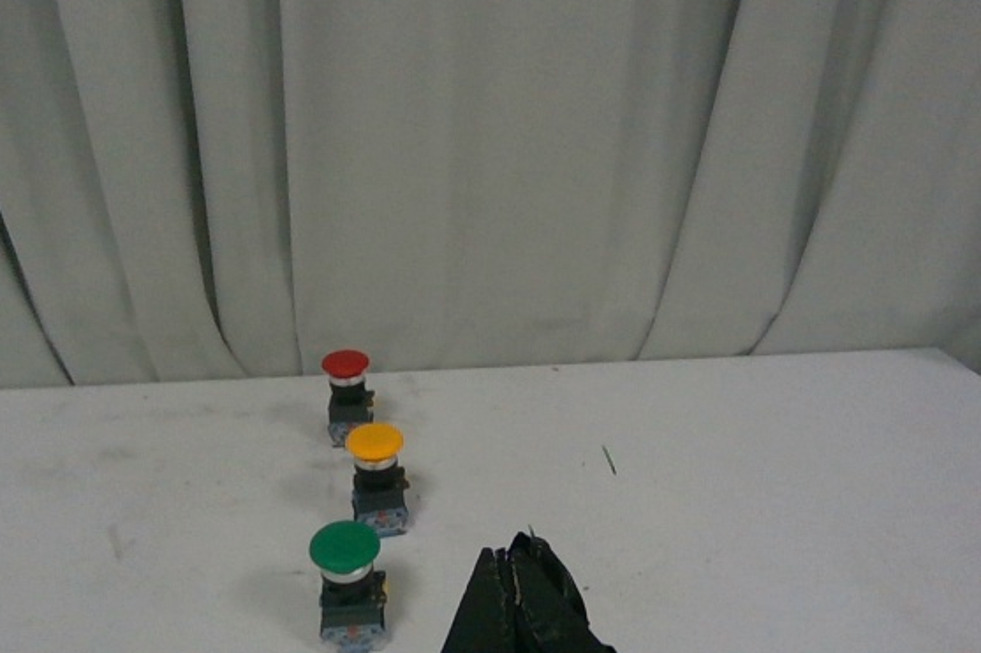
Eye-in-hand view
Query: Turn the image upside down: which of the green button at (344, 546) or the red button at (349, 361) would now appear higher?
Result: the green button
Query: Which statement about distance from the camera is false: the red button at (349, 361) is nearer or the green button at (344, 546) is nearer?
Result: the red button is nearer
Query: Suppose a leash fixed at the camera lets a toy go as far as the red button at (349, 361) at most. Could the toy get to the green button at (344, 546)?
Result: yes
